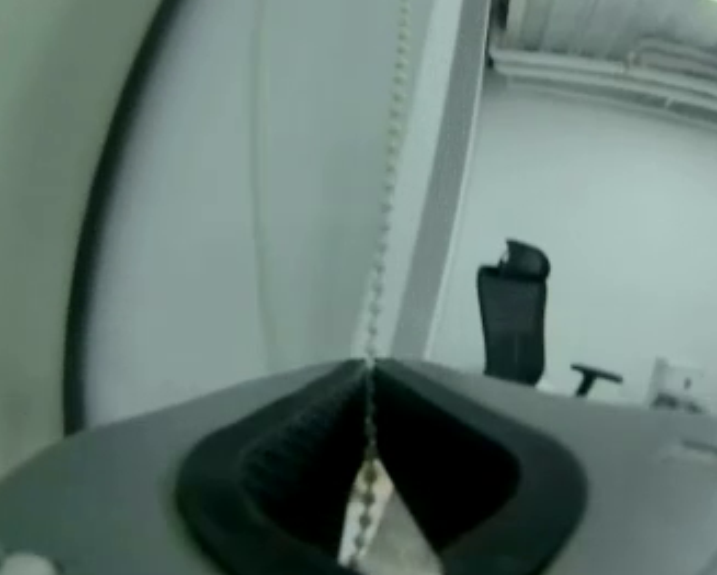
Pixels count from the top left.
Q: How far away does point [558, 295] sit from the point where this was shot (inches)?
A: approx. 83.0 in
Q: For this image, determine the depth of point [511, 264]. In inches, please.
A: approx. 50.2 in
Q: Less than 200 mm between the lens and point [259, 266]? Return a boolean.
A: true
